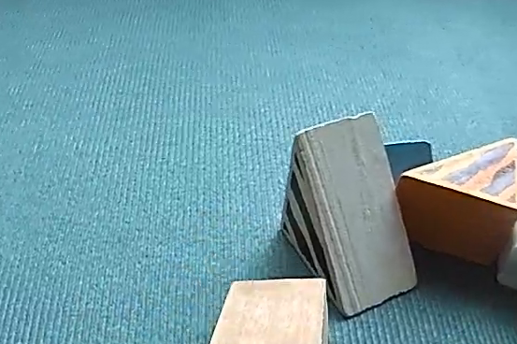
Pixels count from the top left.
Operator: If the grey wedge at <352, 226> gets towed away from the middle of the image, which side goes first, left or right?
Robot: Right
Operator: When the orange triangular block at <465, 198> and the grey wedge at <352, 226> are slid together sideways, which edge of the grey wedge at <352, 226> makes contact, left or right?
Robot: Right
